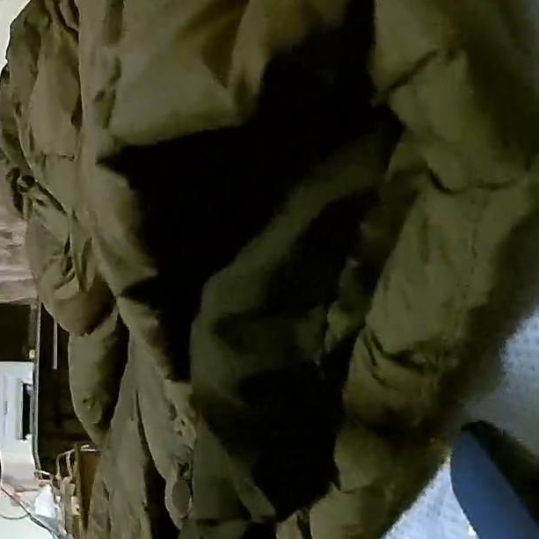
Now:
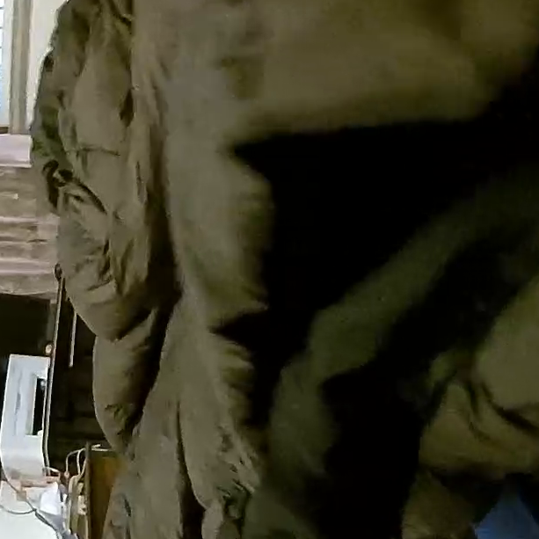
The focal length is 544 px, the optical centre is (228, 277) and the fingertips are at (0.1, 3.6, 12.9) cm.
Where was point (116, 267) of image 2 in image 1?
[77, 265]
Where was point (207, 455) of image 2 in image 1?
[160, 427]
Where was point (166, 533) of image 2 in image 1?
[137, 509]
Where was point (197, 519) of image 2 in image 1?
[160, 490]
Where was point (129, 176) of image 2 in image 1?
[83, 177]
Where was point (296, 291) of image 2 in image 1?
[184, 259]
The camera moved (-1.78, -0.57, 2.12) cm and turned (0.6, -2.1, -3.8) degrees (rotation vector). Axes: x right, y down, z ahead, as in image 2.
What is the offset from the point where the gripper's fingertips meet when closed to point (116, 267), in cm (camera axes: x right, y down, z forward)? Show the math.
Same point in image 1: (77, 265)
Lens distortion: too large to triangulate
Depth by eye ~ 37.7 cm
Right of the camera = (x - centre x) * depth / focal length = (116 - 228) * 37.7 / 544 = -7.8 cm
Down from the camera = (y - centre y) * depth / focal length = (267 - 277) * 37.7 / 544 = -0.7 cm
Offset = (right, down, depth) - fingertips = (-7.8, -0.7, 37.7) - (0.1, 3.6, 12.9) = (-7.9, -4.3, 24.8) cm
Between the fingers? no
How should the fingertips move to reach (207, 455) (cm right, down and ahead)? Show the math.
Same point in image 1: (160, 427)
Lens distortion: small
With the camera's turn undone = (160, 427) rotated by (-0.6, 2.1, 3.8) degrees = (170, 428)
Shift in x = 170 - 207 = -37 px
Pixels from centre = 170 - 228 = -58 px
Depth = (focal length * move right - pixels from centre * move ahead) / shift = (544 * (-1.78) - (-58) * 2.12) / (-37) = (-968.32 - (-122.96)) / (-37) = -845.36 / (-37) = 22.8 cm
Right of the camera ~ -0.9 cm
Down from the camera ~ 7.8 cm
Offset = (right, down, depth) - fingertips = (-0.9, 7.8, 22.8) - (0.1, 3.6, 12.9) = (-1.0, 4.2, 9.9) cm
Between the fingers? no
